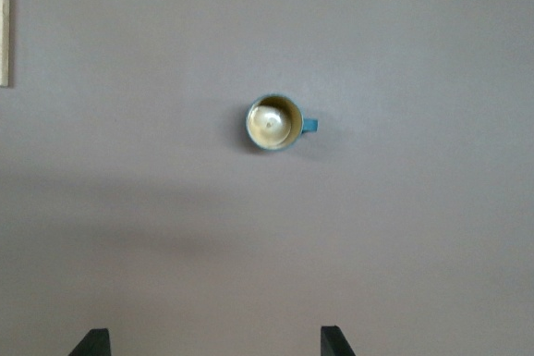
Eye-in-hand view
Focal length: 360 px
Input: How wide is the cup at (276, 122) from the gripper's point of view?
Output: 92 mm.
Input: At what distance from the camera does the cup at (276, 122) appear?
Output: 605 mm.
